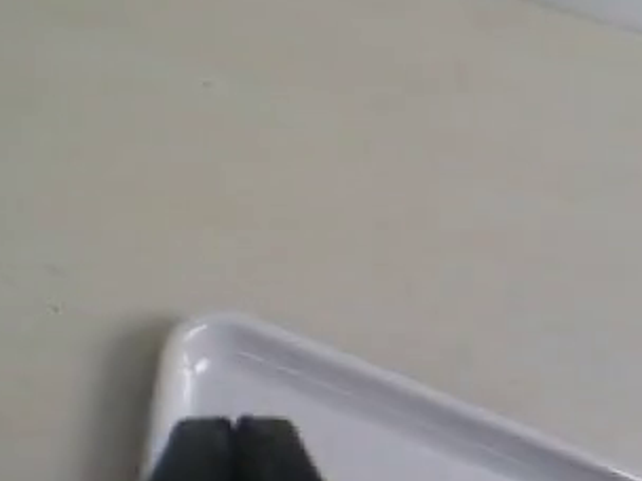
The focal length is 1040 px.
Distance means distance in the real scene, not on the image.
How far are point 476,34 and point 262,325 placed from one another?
0.305m

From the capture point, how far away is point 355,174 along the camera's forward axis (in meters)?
0.506

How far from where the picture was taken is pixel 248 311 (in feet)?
1.371

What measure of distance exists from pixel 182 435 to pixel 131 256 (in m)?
0.299

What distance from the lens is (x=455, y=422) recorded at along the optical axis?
1.435 feet

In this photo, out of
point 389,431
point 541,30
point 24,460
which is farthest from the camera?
point 541,30

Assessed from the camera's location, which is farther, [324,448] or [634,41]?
[634,41]

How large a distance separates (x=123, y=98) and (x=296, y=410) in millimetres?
158

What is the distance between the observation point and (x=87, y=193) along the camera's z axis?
1.338 feet

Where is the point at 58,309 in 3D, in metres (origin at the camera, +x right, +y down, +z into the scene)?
(-0.095, 0.025, 0.370)

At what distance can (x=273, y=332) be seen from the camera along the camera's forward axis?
414mm

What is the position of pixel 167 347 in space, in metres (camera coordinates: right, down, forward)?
(-0.056, 0.039, 0.378)

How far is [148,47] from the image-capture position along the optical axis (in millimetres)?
477

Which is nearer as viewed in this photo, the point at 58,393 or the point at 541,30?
the point at 58,393

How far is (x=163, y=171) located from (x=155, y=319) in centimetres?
7.5

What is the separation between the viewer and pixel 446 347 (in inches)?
18.46

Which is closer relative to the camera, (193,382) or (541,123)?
(193,382)

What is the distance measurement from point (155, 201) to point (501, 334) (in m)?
0.177

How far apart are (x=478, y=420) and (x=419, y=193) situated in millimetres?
129

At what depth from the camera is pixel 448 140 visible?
56.4 centimetres

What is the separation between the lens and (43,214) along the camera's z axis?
39.0 centimetres

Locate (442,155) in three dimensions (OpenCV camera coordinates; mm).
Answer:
(63, -45, 553)

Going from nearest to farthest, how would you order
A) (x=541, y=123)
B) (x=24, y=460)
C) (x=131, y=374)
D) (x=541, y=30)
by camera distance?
(x=24, y=460), (x=131, y=374), (x=541, y=123), (x=541, y=30)
